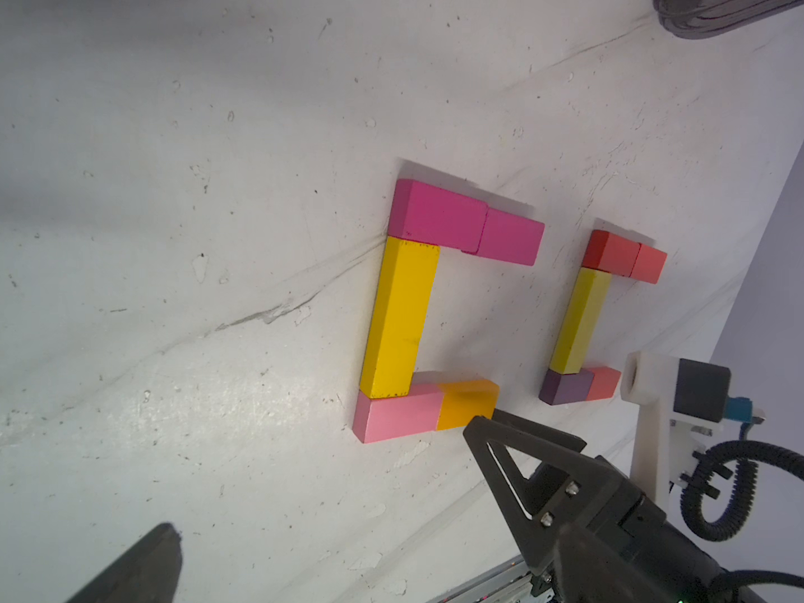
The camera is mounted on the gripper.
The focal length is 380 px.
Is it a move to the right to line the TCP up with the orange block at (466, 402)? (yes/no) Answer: Yes
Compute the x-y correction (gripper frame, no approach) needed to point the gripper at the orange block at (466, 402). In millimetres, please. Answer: The gripper should go 67 millimetres right and 77 millimetres down.
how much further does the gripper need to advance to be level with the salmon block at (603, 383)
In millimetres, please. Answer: 255 millimetres forward.
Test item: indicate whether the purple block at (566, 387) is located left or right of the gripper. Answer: Right, judging by the image.
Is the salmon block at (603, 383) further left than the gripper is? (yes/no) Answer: No
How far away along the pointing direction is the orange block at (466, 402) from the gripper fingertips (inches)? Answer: 6.2 inches forward.
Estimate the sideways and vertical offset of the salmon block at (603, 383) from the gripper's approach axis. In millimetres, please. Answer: You'd move 233 millimetres right and 128 millimetres down.
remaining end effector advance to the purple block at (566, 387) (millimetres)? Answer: Still 223 millimetres.
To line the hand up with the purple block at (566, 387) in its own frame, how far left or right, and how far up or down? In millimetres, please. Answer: In the tool frame, pointing the fingers straight at the purple block at (566, 387) calls for a shift of 177 millimetres right and 110 millimetres down.
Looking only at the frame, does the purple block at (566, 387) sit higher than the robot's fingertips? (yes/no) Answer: Yes.
